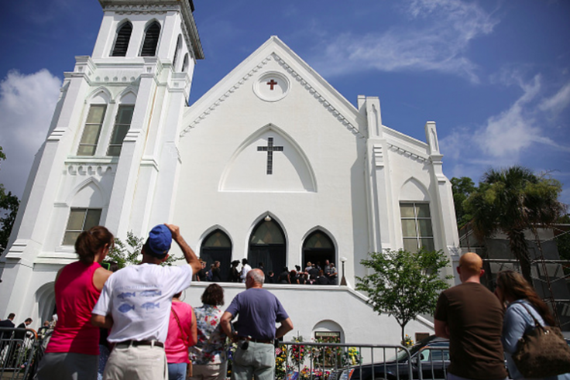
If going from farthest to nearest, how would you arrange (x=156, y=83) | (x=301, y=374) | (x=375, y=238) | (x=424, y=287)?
(x=156, y=83)
(x=375, y=238)
(x=424, y=287)
(x=301, y=374)

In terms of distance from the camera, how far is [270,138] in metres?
18.8

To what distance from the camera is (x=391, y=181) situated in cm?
1727

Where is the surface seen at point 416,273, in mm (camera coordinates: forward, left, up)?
(11289, -3814, -2430)

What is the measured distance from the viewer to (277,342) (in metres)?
4.46

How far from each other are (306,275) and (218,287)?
9.66 metres

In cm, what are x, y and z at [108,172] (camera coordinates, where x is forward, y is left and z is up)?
(1647, 750, 72)

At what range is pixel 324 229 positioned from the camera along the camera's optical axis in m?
16.6

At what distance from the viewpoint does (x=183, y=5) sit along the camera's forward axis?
73.7ft

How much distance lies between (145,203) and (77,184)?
303 centimetres

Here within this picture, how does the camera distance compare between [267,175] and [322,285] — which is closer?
[322,285]

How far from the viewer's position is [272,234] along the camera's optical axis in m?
16.8

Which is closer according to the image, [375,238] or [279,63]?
[375,238]

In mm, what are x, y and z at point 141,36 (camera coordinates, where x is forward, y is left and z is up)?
(20828, 7700, 8219)

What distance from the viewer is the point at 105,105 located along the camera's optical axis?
59.6ft

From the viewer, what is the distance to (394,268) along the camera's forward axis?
11.9m

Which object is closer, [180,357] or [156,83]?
[180,357]

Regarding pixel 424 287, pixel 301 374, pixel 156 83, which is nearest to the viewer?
pixel 301 374

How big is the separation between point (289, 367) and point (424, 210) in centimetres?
1045

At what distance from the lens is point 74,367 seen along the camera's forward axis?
2844mm

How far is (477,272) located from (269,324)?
7.07ft

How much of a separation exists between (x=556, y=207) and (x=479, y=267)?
1432cm

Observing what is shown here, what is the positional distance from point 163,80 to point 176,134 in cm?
314
